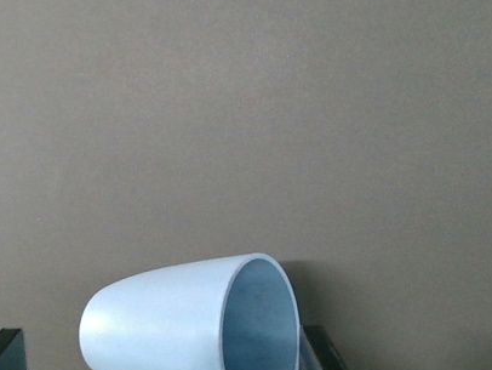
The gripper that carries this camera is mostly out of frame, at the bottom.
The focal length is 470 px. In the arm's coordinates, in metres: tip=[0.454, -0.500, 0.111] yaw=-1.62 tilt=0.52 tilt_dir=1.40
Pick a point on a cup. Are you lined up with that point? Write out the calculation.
Cup: at (196, 337)
Going straight down, the gripper lands at: (210, 328)
Error right in the image ≈ -0.007 m
Error up in the image ≈ -0.006 m
Image right, in the arm's axes = (cos(yaw), sin(yaw)) = (cos(-1.62), sin(-1.62)) = (-0.049, -0.999)
Image up, in the arm's axes = (-sin(yaw), cos(yaw)) = (0.999, -0.049)
Move = error right * image right + error up * image up = -0.007 * (-0.049, -0.999) + (-0.006) * (0.999, -0.049) = (-0.006, 0.007) m
New position = tip + move = (0.454, -0.500) + (-0.006, 0.007) = (0.448, -0.493) m
Length of the move = sqrt((-0.006)^2 + 0.007^2) = 0.009 m
Lined up (within 0.02 m)? 0.009 < 0.02, so yes
